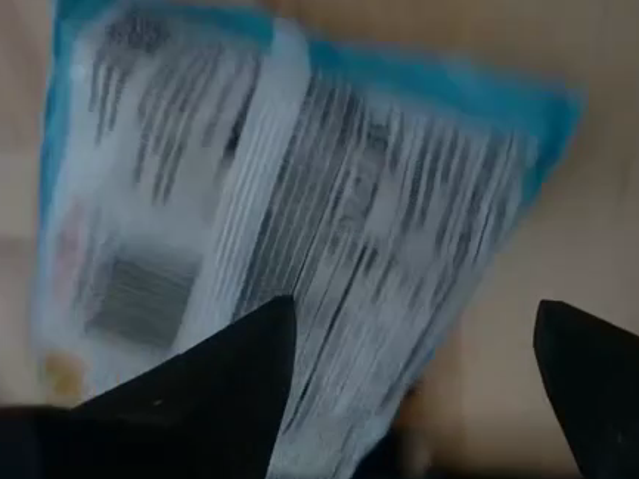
Query: distance camera the point at (604, 438)
a. 48 millimetres b. 75 millimetres
Result: b.
Query: For this image, is the point at (111, 394) less than 100 millimetres away from the camera?
a. Yes b. No
Result: a.
Query: Estimate depth: the point at (527, 61).
a. 105 millimetres b. 174 millimetres
Result: a.
